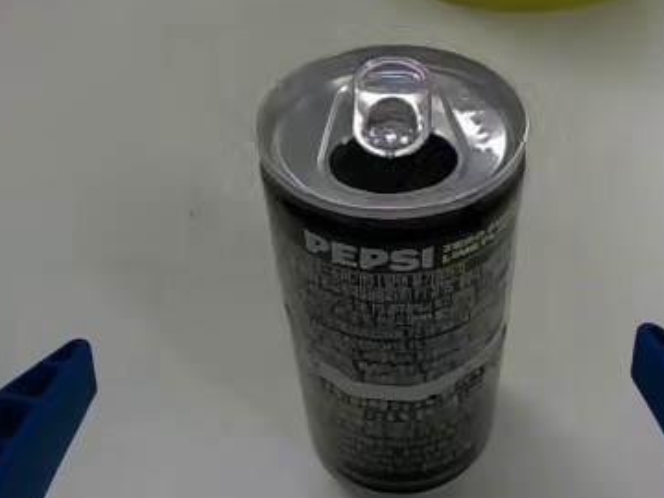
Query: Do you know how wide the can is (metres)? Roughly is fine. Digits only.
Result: 0.05
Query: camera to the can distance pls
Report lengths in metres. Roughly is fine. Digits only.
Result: 0.12
